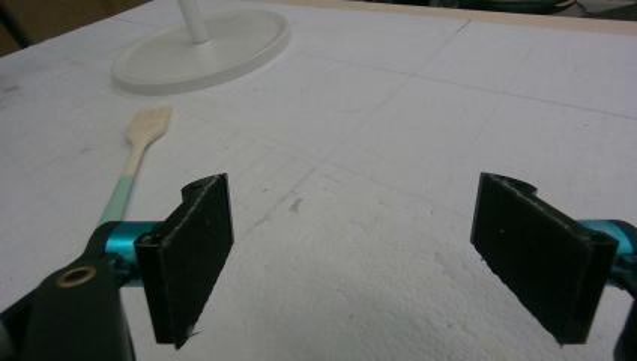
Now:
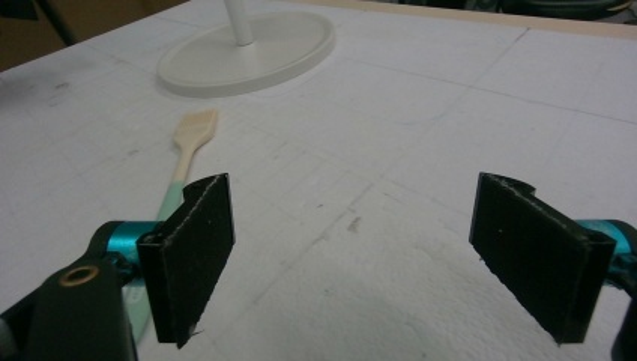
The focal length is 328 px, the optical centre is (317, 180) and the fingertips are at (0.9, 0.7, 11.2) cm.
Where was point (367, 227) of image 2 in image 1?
[307, 207]
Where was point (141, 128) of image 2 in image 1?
[94, 127]
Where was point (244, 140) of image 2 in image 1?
[196, 134]
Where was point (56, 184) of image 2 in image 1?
[2, 185]
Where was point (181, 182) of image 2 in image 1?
[131, 176]
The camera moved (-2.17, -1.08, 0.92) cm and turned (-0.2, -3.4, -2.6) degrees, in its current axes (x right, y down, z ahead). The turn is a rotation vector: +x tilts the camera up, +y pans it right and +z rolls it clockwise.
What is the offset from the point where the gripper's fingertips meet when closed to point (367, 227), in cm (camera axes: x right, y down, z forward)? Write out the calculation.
Same point in image 1: (307, 207)
Lens distortion: small
Without the rotation = (307, 207) rotated by (0.2, 3.4, 2.6) degrees = (325, 206)
Parallax in x = 325 − 367 = -42 px
Pixels from centre = 325 − 317 = 8 px
Depth = (focal length × move right − pixels from centre × move ahead) ÷ parallax = (328 × (-2.17) − 8 × 0.92) ÷ (-42) = (-711.76 − 7.36) ÷ (-42) = -719.12 ÷ (-42) = 17.1 cm
Right of the camera = (x − centre x) × depth ÷ focal length = (367 − 317) × 17.1 ÷ 328 = 2.6 cm
Down from the camera = (y − centre y) × depth ÷ focal length = (227 − 180) × 17.1 ÷ 328 = 2.5 cm
From the fingertips = (right, down, depth) − fingertips = (2.6, 2.5, 17.1) − (0.9, 0.7, 11.2) = (1.7, 1.8, 5.9) cm
If I closed now, would that point be between the fingertips? no
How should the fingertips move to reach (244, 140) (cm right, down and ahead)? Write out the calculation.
Same point in image 1: (196, 134)
Lens distortion: small
Without the rotation = (196, 134) rotated by (0.2, 3.4, 2.6) degrees = (220, 129)
Parallax in x = 220 − 244 = -24 px
Pixels from centre = 220 − 317 = -97 px
Depth = (focal length × move right − pixels from centre × move ahead) ÷ parallax = (328 × (-2.17) − (-97) × 0.92) ÷ (-24) = (-711.76 − (-89.24)) ÷ (-24) = -622.52 ÷ (-24) = 25.9 cm
Right of the camera = (x − centre x) × depth ÷ focal length = (244 − 317) × 25.9 ÷ 328 = -5.8 cm
Down from the camera = (y − centre y) × depth ÷ focal length = (140 − 180) × 25.9 ÷ 328 = -3.2 cm
From the fingertips = (right, down, depth) − fingertips = (-5.8, -3.2, 25.9) − (0.9, 0.7, 11.2) = (-6.7, -3.9, 14.7) cm
If I closed now, would that point be between the fingertips? no
